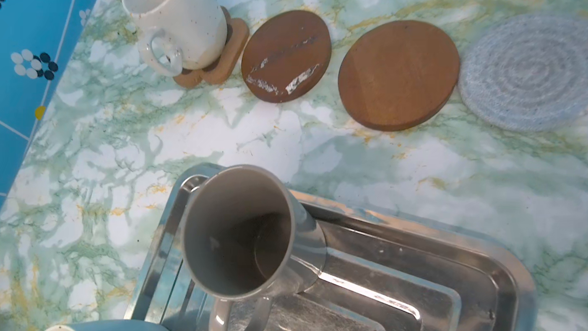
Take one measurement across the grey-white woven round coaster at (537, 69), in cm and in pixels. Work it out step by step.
Actual size ~ 10.3 cm
Opposite edges: (532, 130), (546, 14)
Size in pixels = sqrt((546 - 532)**2 + (130 - 14)**2) = 117 px
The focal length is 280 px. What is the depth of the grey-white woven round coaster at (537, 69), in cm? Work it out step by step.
Distance from the camera = focal length * actual size / size in pixels = 280 * 10.3 / 117 = 24.6 cm
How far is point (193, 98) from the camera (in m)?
0.379
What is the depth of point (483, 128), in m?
0.245
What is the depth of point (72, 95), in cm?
48.4
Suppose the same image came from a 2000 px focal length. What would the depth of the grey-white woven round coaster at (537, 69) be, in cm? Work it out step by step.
Distance from the camera = focal length * actual size / size in pixels = 2000 * 10.3 / 117 = 176.1 cm
